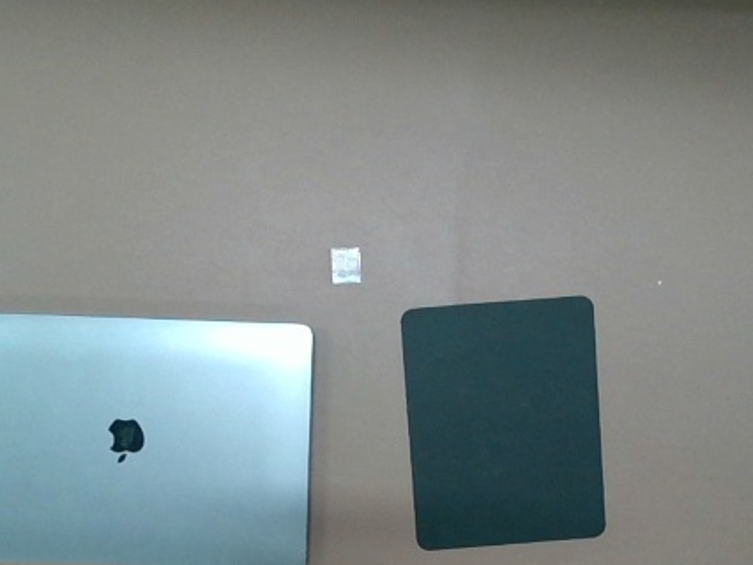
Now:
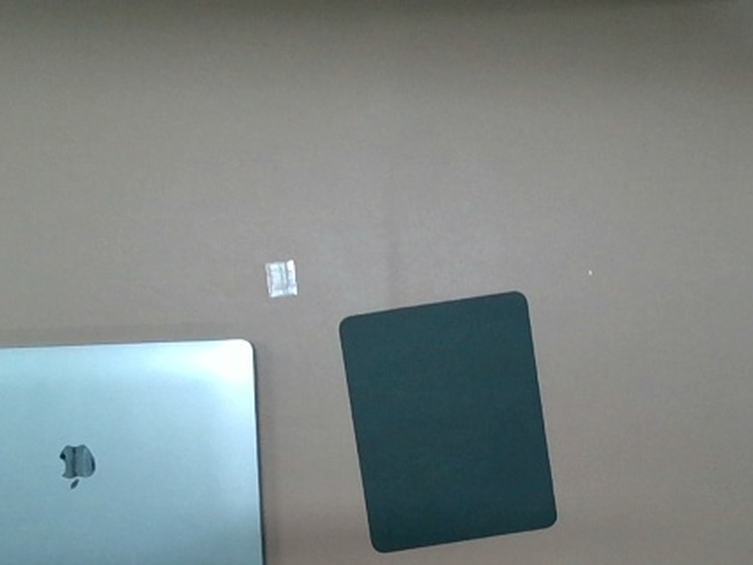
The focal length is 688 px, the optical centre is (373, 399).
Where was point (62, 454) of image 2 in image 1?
[111, 427]
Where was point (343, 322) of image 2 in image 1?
[406, 314]
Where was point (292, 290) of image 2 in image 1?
[356, 278]
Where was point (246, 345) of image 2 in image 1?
[306, 330]
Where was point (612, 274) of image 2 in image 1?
[681, 286]
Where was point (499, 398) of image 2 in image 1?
[556, 402]
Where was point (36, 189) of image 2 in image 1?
[102, 156]
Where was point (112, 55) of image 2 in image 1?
[190, 24]
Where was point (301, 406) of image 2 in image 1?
[356, 397]
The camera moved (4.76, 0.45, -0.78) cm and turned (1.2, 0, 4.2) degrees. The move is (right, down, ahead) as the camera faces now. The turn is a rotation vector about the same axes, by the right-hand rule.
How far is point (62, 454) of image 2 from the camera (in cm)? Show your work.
In image 1: (111, 427)
Lens distortion: small
With the camera's turn undone = (111, 427) rotated by (-1.2, 0, -4.2) degrees = (114, 461)
Disparity in x = 114 − 62 = 52 px
Pixels from centre = 114 − 373 = -259 px
Depth = (focal length × move right − pixels from centre × move ahead) ÷ disparity = (688 × 4.76 − (-259) × (-0.78)) ÷ 52 = (3274.88 − 202.02) ÷ 52 = 3072.86 ÷ 52 = 59.1 cm
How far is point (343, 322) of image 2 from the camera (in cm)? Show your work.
In image 1: (406, 314)
Lens distortion: small
With the camera's turn undone = (406, 314) rotated by (-1.2, 0, -4.2) degrees = (400, 326)
Disparity in x = 400 − 343 = 57 px
Pixels from centre = 400 − 373 = 27 px
Depth = (focal length × move right − pixels from centre × move ahead) ÷ disparity = (688 × 4.76 − 27 × (-0.78)) ÷ 57 = (3274.88 − (-21.06)) ÷ 57 = 3295.94 ÷ 57 = 57.8 cm
